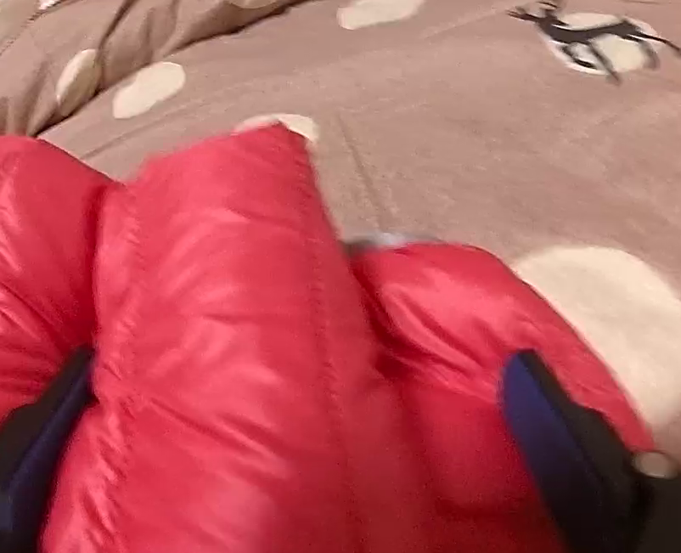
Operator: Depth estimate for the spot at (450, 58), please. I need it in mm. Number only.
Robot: 265
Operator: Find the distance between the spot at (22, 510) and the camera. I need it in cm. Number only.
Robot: 6.8
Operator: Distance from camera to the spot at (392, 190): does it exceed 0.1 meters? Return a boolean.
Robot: True
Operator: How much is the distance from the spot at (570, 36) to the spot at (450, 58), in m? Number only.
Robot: 0.070
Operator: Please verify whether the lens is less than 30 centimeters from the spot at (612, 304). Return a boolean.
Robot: True
